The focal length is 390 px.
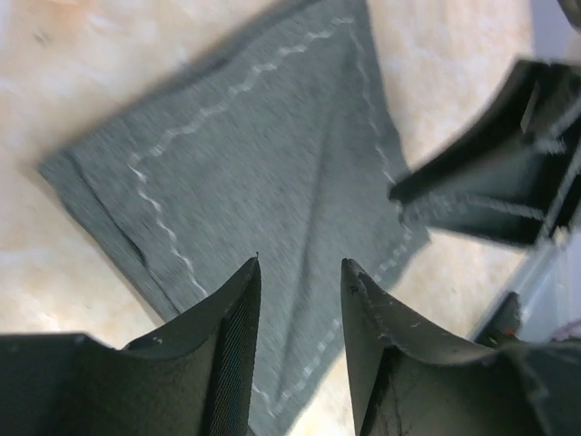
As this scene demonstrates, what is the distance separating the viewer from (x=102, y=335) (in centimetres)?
21.4

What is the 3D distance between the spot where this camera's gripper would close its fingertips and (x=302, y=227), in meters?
0.144

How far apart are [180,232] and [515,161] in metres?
0.194

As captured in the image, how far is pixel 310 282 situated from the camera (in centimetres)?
30.3

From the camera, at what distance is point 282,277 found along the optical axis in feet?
0.938

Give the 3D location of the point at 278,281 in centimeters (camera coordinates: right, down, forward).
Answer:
(-0.9, 4.5, 28.4)

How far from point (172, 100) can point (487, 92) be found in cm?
38.6

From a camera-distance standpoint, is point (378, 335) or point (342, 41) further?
point (342, 41)

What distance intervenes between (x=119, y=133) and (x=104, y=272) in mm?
74

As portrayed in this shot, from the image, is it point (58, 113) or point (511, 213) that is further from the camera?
point (511, 213)

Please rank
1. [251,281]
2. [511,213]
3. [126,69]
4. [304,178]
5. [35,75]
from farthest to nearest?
[304,178], [511,213], [126,69], [35,75], [251,281]

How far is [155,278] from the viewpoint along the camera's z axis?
0.226 metres

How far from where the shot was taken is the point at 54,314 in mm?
197

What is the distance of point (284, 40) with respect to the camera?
0.855 ft

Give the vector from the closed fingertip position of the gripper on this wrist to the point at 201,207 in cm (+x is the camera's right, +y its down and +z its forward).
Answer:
(-5.8, -2.6, 9.1)

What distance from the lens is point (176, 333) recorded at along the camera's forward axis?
0.079 m

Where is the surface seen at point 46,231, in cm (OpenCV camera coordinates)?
(-11.7, 0.6, 19.1)

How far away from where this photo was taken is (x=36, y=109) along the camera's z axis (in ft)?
0.598

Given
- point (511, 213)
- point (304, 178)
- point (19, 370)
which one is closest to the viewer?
point (19, 370)

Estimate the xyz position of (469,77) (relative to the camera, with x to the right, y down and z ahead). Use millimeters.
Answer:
(196, -153, 421)

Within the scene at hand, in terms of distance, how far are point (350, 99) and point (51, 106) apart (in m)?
0.205

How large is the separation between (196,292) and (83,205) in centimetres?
8.2

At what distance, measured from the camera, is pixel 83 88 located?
0.193 metres

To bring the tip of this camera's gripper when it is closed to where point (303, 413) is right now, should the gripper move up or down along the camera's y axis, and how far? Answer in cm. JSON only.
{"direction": "down", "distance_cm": 14.1}

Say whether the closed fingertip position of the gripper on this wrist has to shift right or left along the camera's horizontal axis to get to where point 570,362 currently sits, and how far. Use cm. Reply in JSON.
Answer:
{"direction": "right", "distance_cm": 1.9}

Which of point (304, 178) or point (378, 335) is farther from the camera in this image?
point (304, 178)
